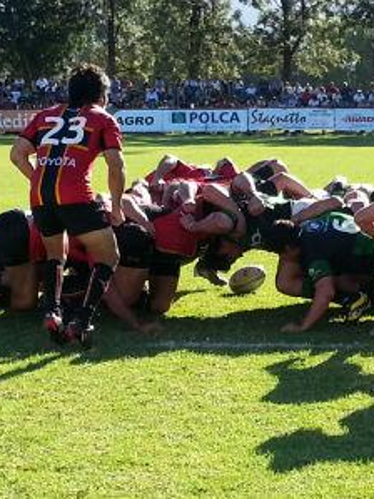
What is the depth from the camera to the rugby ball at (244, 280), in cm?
923.4
